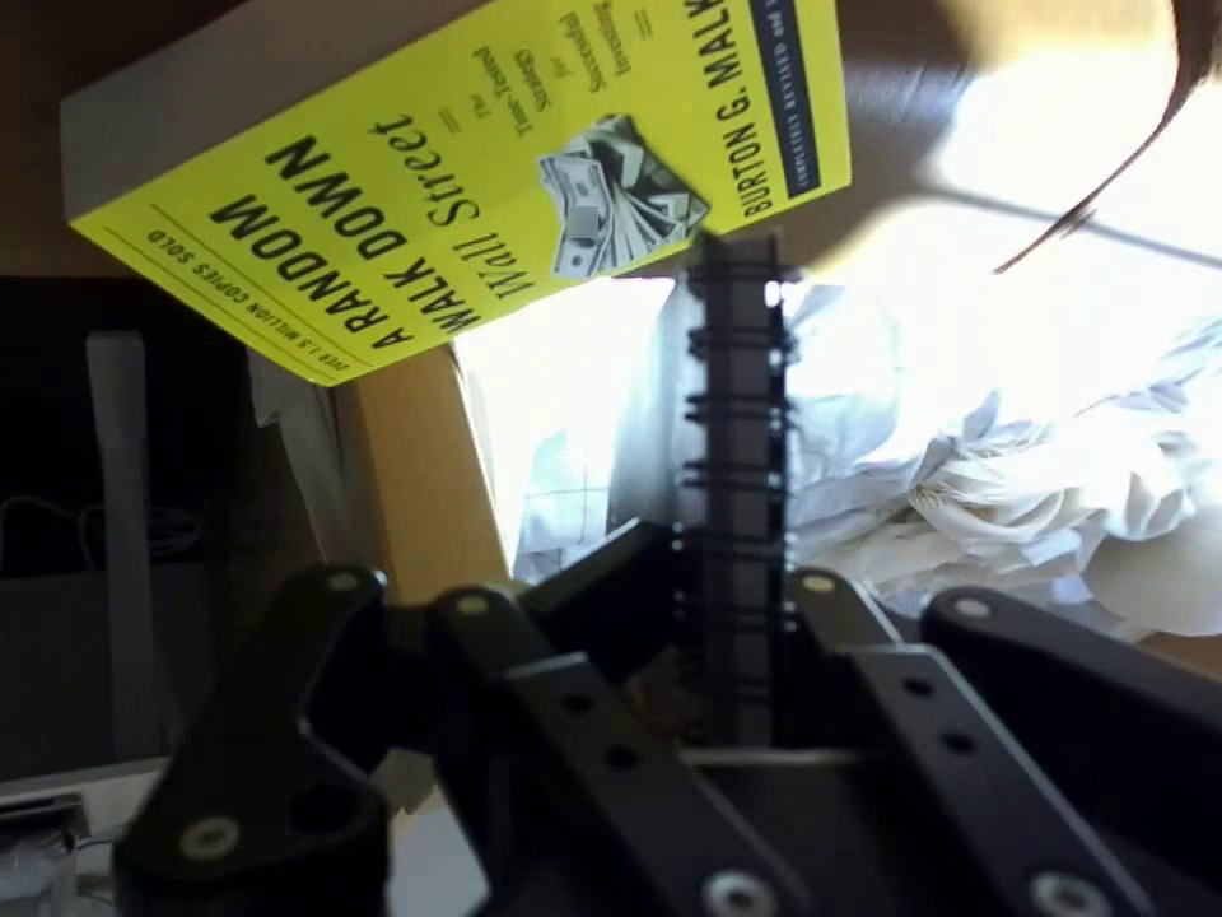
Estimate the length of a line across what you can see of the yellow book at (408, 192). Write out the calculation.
Actual span ≈ 23.8 cm
Opposite edges: (65, 192), (829, 192)
Apparent span = 829 - 65 = 764 px
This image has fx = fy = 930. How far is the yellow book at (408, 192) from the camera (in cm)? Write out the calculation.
Distance from the camera = focal length * actual span / apparent span = 930 * 23.8 / 764 = 29.0 cm
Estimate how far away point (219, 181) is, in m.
0.251
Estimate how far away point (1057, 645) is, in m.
0.112
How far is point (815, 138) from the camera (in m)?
0.290
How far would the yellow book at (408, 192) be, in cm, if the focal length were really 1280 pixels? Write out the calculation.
Distance from the camera = focal length * actual span / apparent span = 1280 * 23.8 / 764 = 39.9 cm
